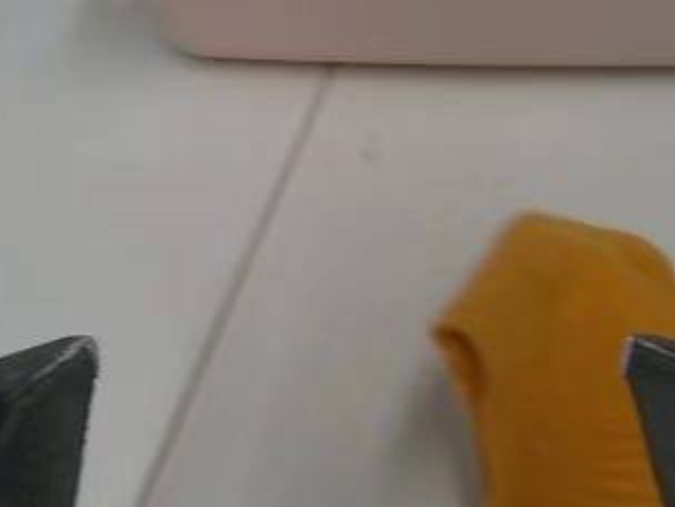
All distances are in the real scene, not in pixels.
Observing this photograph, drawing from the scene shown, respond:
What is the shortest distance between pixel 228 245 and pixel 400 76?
8.3cm

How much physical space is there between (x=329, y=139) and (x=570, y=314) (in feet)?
0.39

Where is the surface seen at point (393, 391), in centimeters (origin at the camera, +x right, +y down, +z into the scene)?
(1.3, 3.3, 20.8)

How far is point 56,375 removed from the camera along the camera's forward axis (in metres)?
0.08

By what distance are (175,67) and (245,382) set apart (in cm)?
14.4

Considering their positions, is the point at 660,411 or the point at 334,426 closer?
the point at 660,411

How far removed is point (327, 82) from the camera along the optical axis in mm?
291

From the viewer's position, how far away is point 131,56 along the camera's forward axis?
325mm

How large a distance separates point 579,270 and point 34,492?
130mm

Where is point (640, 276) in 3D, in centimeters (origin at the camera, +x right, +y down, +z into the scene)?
(6.3, 0.5, 18.6)

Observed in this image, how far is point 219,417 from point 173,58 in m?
0.16

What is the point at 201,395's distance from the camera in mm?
219

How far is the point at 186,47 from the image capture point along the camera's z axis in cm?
29.1

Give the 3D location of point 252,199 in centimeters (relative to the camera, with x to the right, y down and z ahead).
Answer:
(-2.6, -1.6, 26.3)

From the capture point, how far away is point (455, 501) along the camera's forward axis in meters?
0.19

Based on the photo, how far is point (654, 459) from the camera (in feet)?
0.32

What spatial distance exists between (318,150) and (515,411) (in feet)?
0.41

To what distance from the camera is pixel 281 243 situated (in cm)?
24.9

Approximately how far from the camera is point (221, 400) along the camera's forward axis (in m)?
0.22

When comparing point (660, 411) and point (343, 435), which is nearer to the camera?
point (660, 411)
